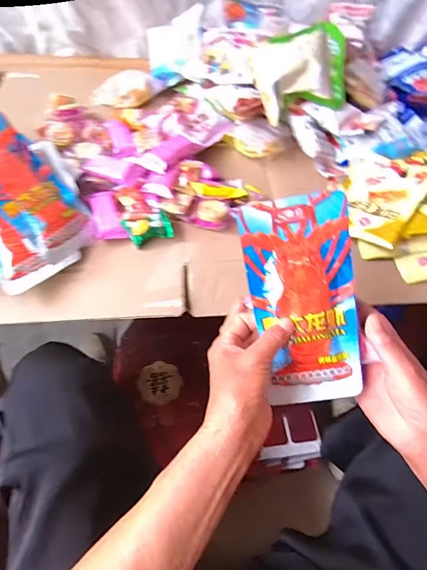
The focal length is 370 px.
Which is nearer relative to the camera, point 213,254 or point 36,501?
point 36,501

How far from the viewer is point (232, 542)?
2.390ft

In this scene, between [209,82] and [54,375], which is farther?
[209,82]

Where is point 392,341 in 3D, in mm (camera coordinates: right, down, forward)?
(167, 53, 348)

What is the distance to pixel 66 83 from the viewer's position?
2.425ft

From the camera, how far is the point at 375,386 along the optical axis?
1.198 feet

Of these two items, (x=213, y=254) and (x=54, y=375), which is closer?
(x=54, y=375)

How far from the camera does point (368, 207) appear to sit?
0.54m

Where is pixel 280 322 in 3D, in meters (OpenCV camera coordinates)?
(0.064, 0.036, 0.358)

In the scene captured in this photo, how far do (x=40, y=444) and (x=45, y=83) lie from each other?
0.68 m

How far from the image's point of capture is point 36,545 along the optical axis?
1.102ft

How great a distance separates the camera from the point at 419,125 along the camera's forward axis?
2.113 feet

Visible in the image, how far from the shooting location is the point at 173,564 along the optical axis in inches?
10.30

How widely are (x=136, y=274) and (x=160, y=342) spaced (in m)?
0.32

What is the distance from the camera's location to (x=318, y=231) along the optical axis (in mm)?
346

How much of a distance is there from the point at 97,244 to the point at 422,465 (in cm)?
44.0

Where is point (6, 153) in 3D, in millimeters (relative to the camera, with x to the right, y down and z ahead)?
(-265, -168, 477)

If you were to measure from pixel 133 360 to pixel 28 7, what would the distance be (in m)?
0.70

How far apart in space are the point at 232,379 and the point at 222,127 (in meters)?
0.46

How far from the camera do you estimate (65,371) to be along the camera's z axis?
0.41 metres

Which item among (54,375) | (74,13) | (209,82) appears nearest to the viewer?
(54,375)

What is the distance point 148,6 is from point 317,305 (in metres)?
0.70

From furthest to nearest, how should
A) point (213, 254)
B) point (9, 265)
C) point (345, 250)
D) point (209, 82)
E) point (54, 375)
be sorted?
1. point (209, 82)
2. point (213, 254)
3. point (9, 265)
4. point (54, 375)
5. point (345, 250)
